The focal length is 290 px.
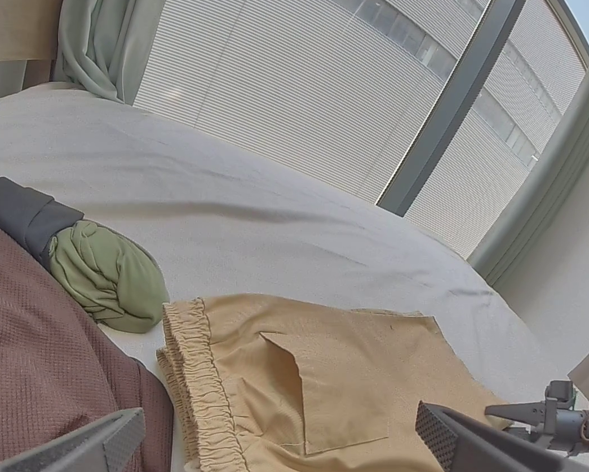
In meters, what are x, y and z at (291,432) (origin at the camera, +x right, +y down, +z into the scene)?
(0.000, 0.134, 0.173)

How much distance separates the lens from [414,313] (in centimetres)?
50.7

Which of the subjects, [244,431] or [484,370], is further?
[484,370]

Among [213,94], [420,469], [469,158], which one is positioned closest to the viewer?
[420,469]

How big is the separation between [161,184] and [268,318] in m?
0.34

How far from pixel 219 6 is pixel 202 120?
0.45 metres

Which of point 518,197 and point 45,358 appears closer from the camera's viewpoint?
point 45,358

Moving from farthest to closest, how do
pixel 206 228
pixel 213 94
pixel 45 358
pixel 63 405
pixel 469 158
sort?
1. pixel 469 158
2. pixel 213 94
3. pixel 206 228
4. pixel 45 358
5. pixel 63 405

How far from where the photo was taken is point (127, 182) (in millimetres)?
437

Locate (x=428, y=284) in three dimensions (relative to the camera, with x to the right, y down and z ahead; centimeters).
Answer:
(35.4, 12.3, 72.6)

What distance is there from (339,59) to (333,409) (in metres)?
1.29

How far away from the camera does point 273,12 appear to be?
0.98 metres

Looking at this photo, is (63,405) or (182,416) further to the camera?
(182,416)

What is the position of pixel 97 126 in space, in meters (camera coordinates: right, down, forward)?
(-0.471, -0.277, 0.599)

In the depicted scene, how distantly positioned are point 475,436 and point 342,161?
1.38 meters

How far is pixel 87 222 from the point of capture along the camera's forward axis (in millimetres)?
258

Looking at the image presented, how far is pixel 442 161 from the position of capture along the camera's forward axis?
140.0cm

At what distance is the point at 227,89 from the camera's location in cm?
107.8

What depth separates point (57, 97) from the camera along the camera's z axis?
2.062ft

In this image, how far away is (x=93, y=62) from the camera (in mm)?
759

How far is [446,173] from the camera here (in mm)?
1437

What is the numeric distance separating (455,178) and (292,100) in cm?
94.8

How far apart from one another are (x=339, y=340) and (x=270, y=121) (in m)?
1.07
